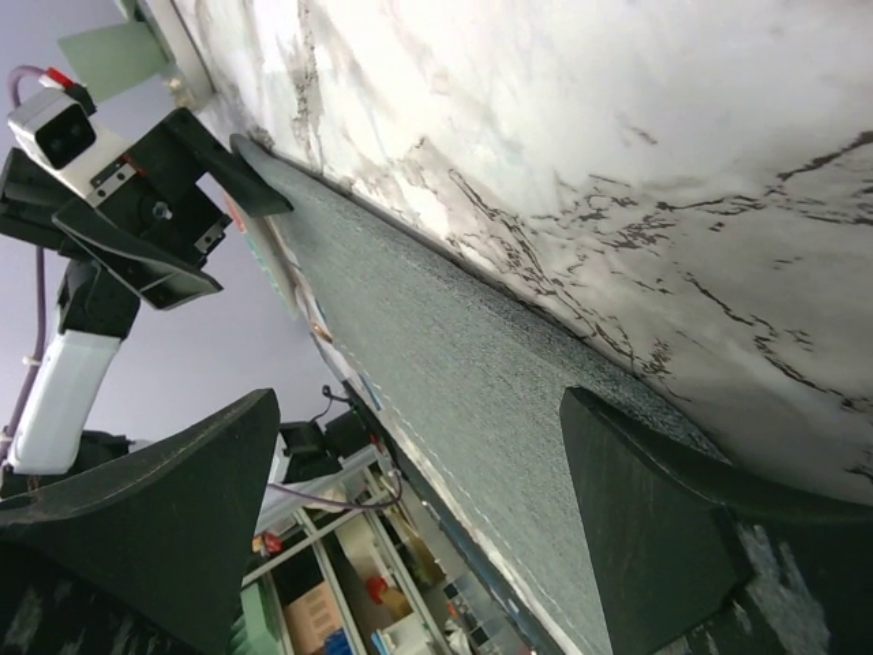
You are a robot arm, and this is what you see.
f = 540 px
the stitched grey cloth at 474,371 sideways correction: right: 20 millimetres
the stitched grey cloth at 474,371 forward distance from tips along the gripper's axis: 47 millimetres
